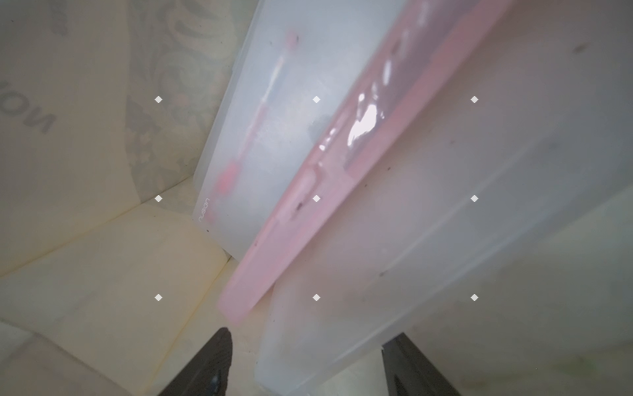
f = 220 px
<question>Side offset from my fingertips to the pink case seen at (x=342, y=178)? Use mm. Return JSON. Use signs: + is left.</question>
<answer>{"left_mm": -11}</answer>
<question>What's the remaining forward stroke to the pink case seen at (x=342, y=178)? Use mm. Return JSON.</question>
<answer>{"value_mm": 9}</answer>
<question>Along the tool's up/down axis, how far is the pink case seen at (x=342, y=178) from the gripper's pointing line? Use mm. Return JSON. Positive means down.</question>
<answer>{"down_mm": -62}</answer>
